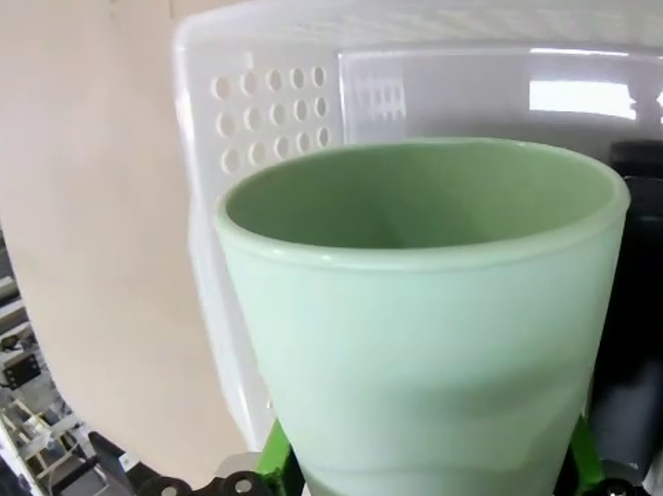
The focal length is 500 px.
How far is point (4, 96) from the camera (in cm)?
38.9
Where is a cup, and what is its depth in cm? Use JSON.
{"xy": [424, 282], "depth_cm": 6.4}
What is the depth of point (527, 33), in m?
0.139
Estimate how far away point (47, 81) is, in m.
0.323
